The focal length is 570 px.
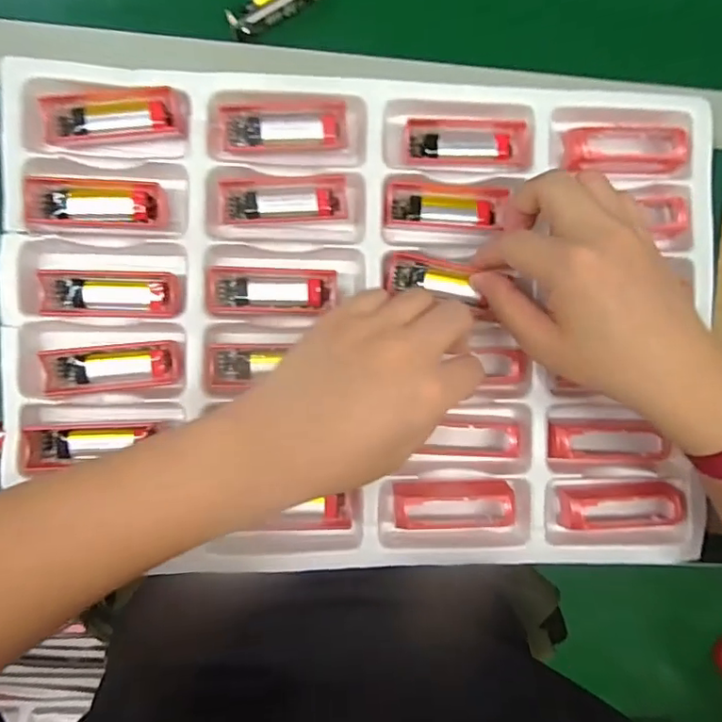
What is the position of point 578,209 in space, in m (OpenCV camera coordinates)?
(0.116, -0.081, 0.303)

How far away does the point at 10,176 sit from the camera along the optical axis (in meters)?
0.343

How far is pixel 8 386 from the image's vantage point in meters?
0.346

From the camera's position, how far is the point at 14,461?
0.346 m

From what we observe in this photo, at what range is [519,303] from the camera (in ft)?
1.085

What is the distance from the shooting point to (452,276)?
1.213 feet

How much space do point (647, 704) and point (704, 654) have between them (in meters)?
0.207

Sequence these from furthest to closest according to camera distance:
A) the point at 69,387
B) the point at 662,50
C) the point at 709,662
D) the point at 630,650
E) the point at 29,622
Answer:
1. the point at 630,650
2. the point at 709,662
3. the point at 662,50
4. the point at 69,387
5. the point at 29,622

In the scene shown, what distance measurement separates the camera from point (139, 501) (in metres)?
0.285

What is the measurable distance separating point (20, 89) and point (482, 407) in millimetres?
348

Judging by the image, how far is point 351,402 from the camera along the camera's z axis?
0.947ft

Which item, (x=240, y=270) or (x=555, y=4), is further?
(x=555, y=4)

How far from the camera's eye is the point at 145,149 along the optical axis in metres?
0.353

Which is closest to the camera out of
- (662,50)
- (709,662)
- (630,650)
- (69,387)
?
(69,387)

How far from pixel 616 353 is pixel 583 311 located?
0.092 feet

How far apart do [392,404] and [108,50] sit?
29.8 centimetres

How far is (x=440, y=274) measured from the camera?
1.211 ft

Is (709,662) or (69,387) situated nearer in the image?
(69,387)

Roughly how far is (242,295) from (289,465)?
0.124 metres

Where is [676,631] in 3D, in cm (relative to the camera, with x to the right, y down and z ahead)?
(74.1, 63.7, 134.2)

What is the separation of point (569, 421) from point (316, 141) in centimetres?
24.5

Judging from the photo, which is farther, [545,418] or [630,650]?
[630,650]

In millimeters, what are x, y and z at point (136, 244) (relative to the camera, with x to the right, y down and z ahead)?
(-140, -72, 353)
